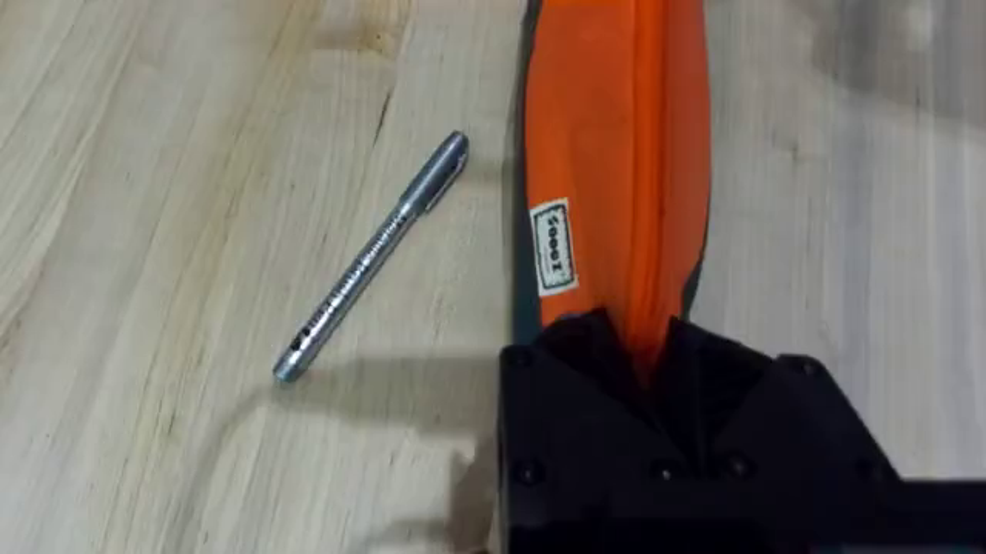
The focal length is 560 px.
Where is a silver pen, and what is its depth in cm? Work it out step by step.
Pixel: (439, 171)
Edge pixels: (278, 379), (466, 137)
Size in pixels = √((466 - 278)² + (379 - 137)²) = 306 px
Actual size ≈ 14.2 cm
Depth = focal length × actual size / size in pixels = 560 × 14.2 / 306 = 26.0 cm
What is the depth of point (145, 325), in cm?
25.7
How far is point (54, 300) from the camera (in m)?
0.259
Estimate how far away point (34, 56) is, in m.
0.290
